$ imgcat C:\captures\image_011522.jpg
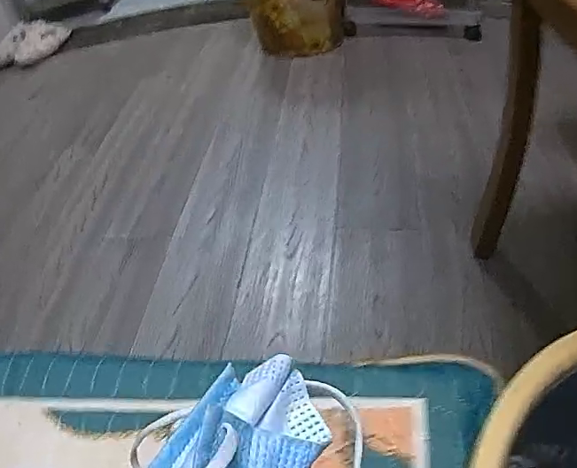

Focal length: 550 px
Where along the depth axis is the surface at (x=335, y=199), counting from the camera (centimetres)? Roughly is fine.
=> ~81 centimetres.
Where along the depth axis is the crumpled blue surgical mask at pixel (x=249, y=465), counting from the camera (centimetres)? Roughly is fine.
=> ~14 centimetres.
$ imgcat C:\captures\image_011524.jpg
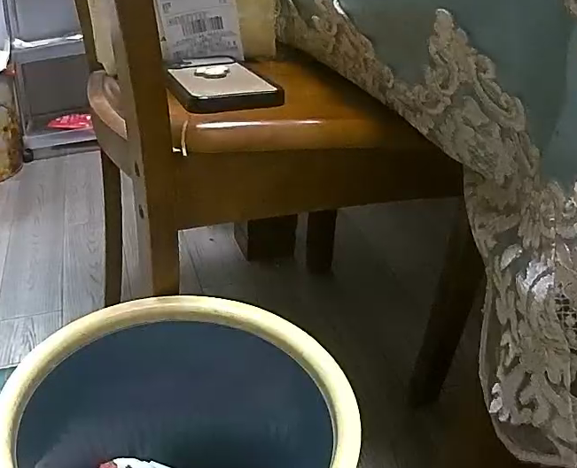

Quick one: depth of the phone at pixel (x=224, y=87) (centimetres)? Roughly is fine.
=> ~45 centimetres.
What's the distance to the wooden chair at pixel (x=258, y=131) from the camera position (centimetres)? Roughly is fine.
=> ~41 centimetres.
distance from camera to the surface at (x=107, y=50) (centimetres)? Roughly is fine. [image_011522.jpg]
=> ~148 centimetres.
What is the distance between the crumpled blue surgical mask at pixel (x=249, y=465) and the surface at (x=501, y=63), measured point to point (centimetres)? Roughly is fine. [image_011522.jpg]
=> ~120 centimetres.
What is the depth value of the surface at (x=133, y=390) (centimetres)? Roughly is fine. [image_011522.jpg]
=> ~32 centimetres.
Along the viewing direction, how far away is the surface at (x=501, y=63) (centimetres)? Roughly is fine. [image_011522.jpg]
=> ~112 centimetres.
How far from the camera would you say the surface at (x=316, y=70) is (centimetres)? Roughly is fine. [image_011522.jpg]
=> ~115 centimetres.
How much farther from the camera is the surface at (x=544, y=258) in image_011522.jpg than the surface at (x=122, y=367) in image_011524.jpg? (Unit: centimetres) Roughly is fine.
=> 24 centimetres.
